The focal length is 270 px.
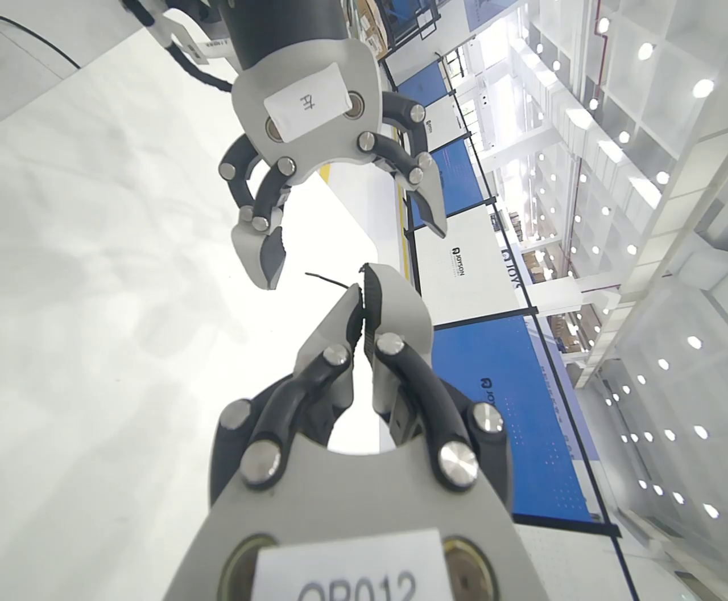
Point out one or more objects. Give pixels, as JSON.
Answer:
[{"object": "thin black zip tie", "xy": [323, 278]}]

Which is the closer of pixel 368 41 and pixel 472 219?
pixel 368 41

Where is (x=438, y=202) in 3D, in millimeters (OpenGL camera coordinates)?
(43, 52, -157)

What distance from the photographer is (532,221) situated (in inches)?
221.36

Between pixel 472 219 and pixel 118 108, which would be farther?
pixel 472 219

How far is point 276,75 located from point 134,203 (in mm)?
220

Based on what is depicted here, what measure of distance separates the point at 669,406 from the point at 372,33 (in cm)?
734.5

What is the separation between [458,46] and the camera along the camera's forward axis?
13.869 ft

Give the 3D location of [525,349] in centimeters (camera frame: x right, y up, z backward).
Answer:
(129.4, -50.9, -210.5)

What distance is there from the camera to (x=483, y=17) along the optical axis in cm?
391.9

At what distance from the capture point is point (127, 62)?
0.265 m

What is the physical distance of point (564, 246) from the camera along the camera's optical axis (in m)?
5.443

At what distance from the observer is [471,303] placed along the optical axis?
2.489 m

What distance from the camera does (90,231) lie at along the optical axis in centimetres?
20.9

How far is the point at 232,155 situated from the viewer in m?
0.138

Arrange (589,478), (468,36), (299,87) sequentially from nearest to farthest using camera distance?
1. (299,87)
2. (589,478)
3. (468,36)

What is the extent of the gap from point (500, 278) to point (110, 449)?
2693mm

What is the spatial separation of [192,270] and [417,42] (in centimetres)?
566.7
